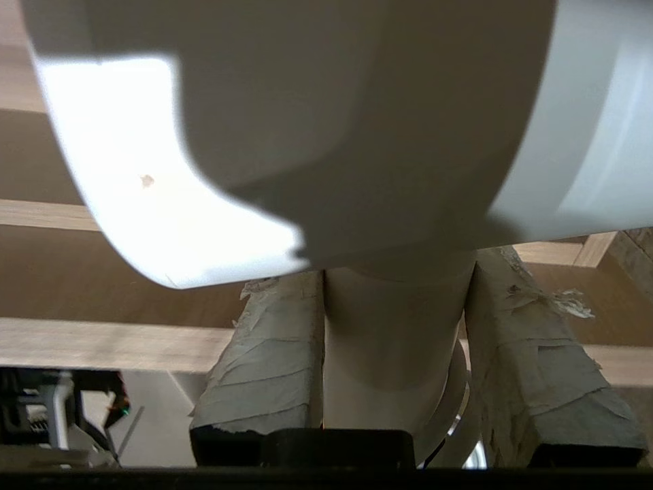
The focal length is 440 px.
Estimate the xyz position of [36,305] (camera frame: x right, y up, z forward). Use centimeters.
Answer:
(-15.5, -3.3, 24.1)

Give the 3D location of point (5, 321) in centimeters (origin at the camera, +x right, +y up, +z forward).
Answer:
(-16.5, -3.9, 23.3)

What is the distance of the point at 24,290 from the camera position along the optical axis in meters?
0.249

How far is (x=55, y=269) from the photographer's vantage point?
10.37 inches

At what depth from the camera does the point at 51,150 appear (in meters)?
0.314

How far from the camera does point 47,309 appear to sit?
0.789ft

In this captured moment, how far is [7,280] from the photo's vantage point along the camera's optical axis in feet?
0.834

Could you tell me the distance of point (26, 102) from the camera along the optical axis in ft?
0.977

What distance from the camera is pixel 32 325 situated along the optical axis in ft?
0.766

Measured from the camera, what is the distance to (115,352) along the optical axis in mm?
234

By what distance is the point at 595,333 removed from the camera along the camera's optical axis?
0.263m

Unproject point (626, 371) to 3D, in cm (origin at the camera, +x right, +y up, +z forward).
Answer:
(18.5, -7.8, 25.3)
